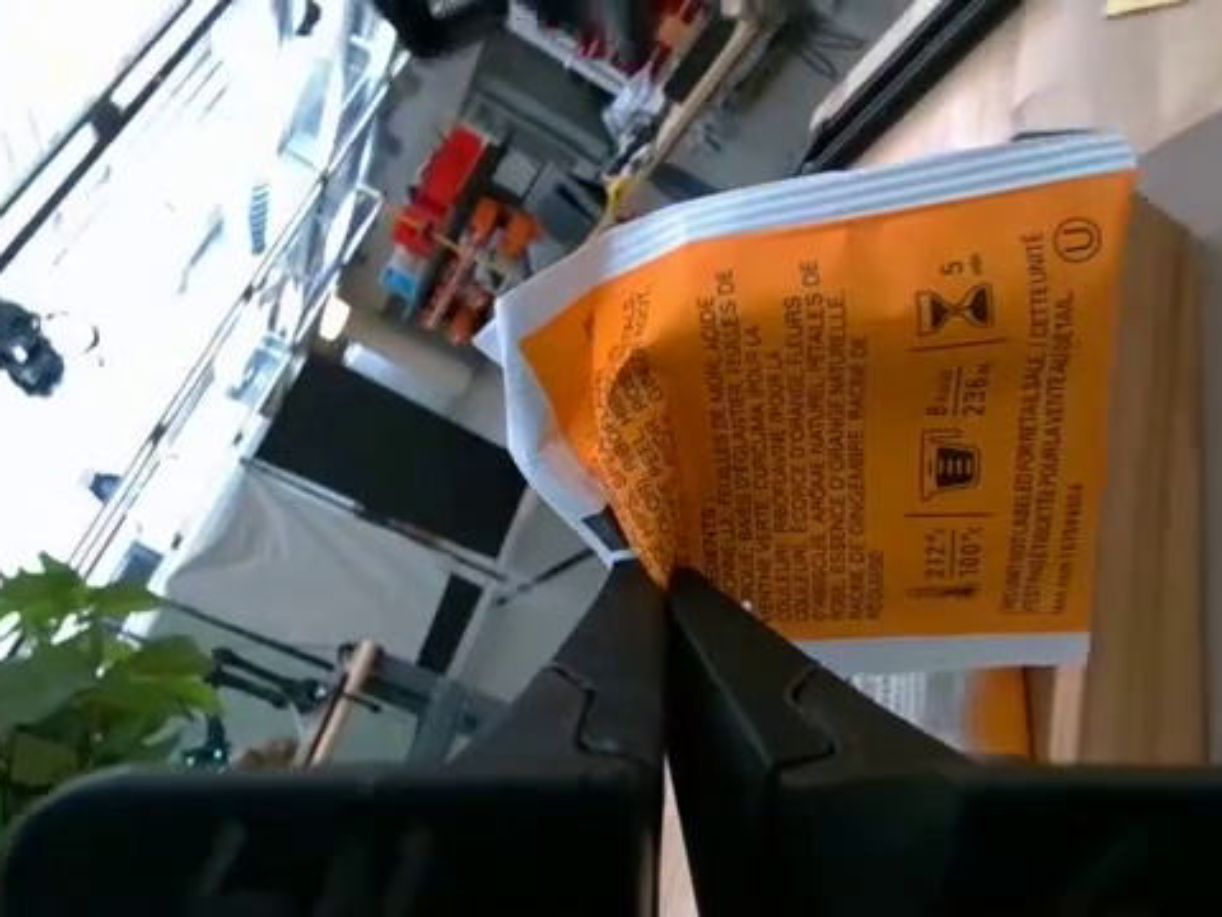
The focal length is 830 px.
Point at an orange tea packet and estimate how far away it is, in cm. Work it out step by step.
Pixel: (859, 357)
Endpoints: (509, 431), (1111, 395)
Size in the image = sqrt((1111 - 509)**2 + (431 - 395)**2) = 603 px
Actual size ~ 6.9 cm
Depth = focal length * actual size / size in the image = 830 * 6.9 / 603 = 9.5 cm
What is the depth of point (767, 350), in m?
0.093
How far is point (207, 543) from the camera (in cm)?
440.8
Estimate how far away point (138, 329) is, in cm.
444.4
